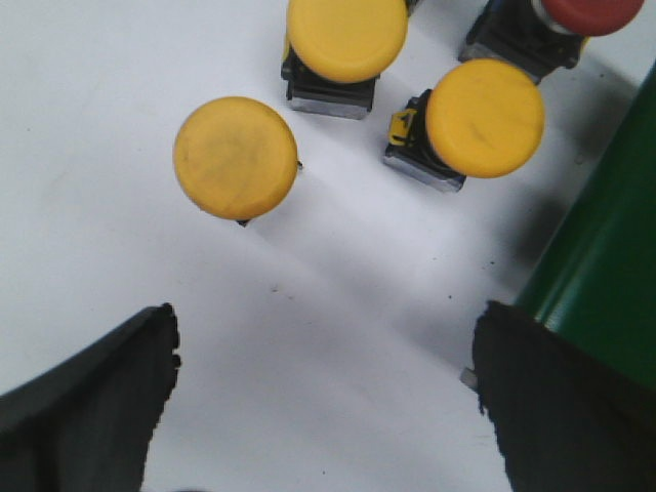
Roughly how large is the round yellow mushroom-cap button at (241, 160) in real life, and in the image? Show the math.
True size ≈ 3.8 cm
Edge pixels: (180, 130), (291, 186)
Size in pixels = √((291 - 180)² + (186 - 130)²) = 124 px
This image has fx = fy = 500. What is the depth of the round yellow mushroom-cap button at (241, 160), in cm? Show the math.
Depth = focal length · true size / size in pixels = 500 · 3.8 / 124 = 15.3 cm
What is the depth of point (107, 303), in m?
0.222
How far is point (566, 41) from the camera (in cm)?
19.8
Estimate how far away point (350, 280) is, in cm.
23.1
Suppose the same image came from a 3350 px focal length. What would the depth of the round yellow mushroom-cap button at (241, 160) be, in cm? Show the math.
Depth = focal length · true size / size in pixels = 3350 · 3.8 / 124 = 102.7 cm
